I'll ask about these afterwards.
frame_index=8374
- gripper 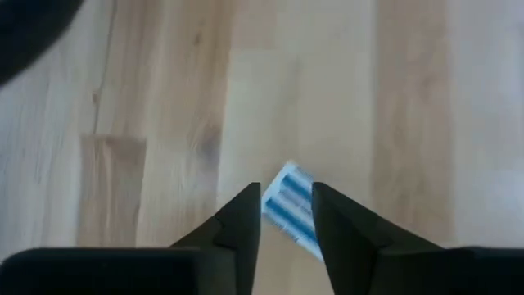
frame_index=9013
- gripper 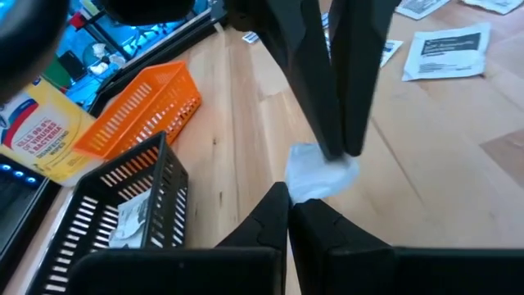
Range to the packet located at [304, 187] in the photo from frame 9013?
0.098 m.
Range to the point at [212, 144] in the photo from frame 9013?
0.291 m.
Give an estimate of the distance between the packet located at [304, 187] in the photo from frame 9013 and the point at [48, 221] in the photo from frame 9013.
0.430 m.
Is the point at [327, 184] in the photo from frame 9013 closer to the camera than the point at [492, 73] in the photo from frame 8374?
Yes.
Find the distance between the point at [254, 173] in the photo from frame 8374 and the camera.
0.150 m.
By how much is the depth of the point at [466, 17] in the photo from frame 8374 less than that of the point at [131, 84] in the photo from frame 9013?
0.222 m.
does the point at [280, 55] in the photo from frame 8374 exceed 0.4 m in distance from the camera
No.
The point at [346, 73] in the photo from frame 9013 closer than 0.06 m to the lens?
No.
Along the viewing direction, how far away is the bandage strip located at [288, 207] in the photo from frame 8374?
0.146 m.
